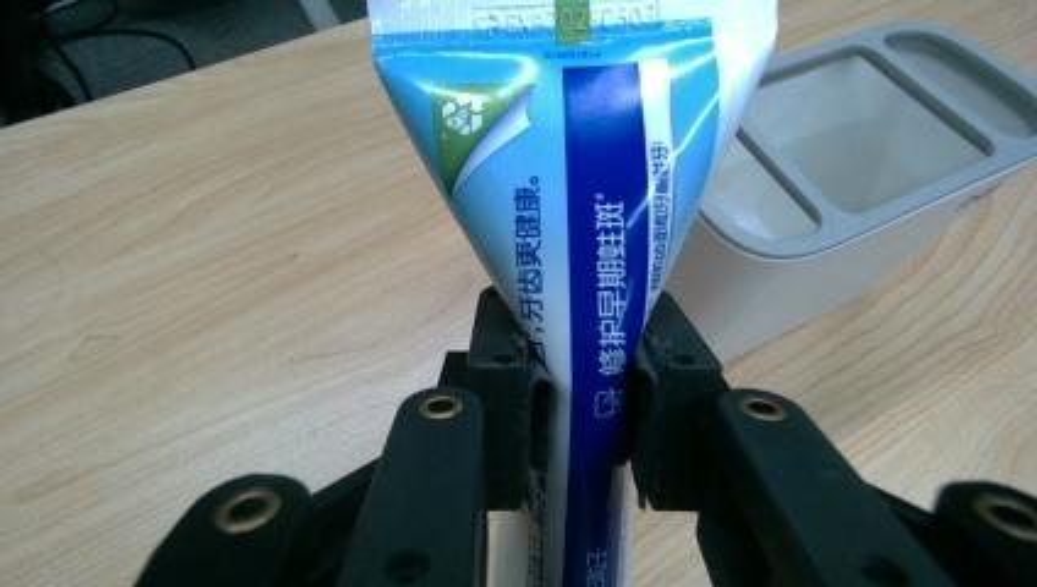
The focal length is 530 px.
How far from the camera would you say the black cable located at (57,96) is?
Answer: 1229 mm.
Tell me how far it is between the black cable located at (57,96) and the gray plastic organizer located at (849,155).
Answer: 1630 mm.
